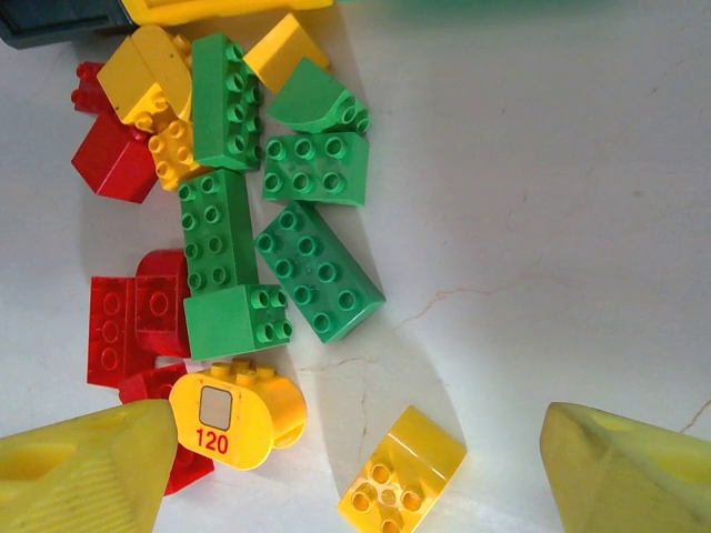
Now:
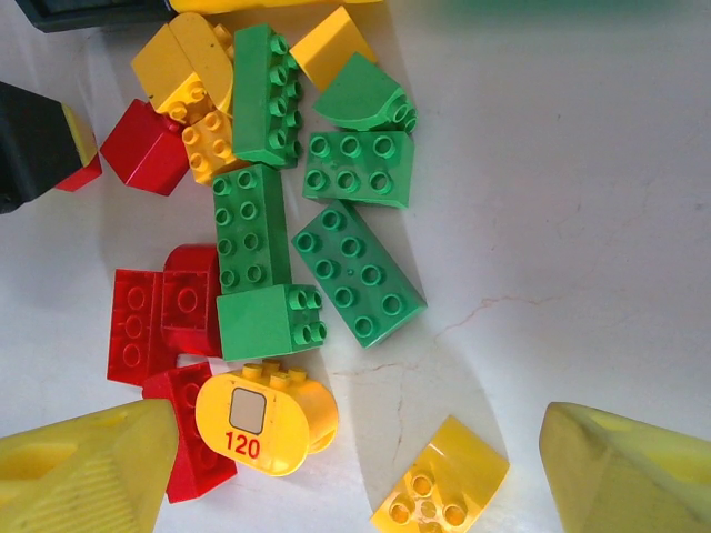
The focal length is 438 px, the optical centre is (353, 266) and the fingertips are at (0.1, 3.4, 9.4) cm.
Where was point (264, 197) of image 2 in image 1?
[227, 200]
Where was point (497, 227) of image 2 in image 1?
[448, 221]
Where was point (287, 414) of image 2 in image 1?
[252, 410]
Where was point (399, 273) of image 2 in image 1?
[356, 270]
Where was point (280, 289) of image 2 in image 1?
[242, 289]
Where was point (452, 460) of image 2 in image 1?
[410, 448]
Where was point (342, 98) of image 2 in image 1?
[293, 102]
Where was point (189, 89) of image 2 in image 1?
[152, 99]
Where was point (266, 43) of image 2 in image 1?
[221, 52]
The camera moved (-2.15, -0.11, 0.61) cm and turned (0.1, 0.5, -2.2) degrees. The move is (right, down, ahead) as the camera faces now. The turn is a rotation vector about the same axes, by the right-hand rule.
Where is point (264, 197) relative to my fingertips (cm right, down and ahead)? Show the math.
Match in image 1: (227, 200)
Lens distortion: small
Corrected for the turn = (227, 200) rotated by (-0.1, -0.5, 2.2) degrees = (226, 196)
Shift in x = 226 - 264 = -38 px
Pixels from centre = 226 - 353 = -127 px
Depth = (focal length * move right - pixels from centre * move ahead) / shift = (438 * (-2.15) - (-127) * 0.61) / (-38) = (-941.7 - (-77.47)) / (-38) = -864.23 / (-38) = 22.7 cm
Right of the camera = (x - centre x) * depth / focal length = (264 - 353) * 22.7 / 438 = -4.6 cm
Down from the camera = (y - centre y) * depth / focal length = (197 - 266) * 22.7 / 438 = -3.6 cm
Offset = (right, down, depth) - fingertips = (-4.6, -3.6, 22.7) - (0.1, 3.4, 9.4) = (-4.7, -7.0, 13.3) cm
Between the fingers? no
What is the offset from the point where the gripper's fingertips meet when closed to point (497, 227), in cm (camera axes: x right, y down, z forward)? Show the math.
Match in image 1: (448, 221)
Lens distortion: small
Corrected for the turn = (448, 221) rotated by (-0.1, -0.5, 2.2) degrees = (446, 225)
Shift in x = 446 - 497 = -51 px
Pixels from centre = 446 - 353 = 93 px
Depth = (focal length * move right - pixels from centre * move ahead) / shift = (438 * (-2.15) - 93 * 0.61) / (-51) = (-941.7 - 56.73) / (-51) = -998.43 / (-51) = 19.6 cm
Right of the camera = (x - centre x) * depth / focal length = (497 - 353) * 19.6 / 438 = 6.4 cm
Down from the camera = (y - centre y) * depth / focal length = (227 - 266) * 19.6 / 438 = -1.7 cm
Offset = (right, down, depth) - fingertips = (6.4, -1.7, 19.6) - (0.1, 3.4, 9.4) = (6.3, -5.1, 10.2) cm
Between the fingers? no
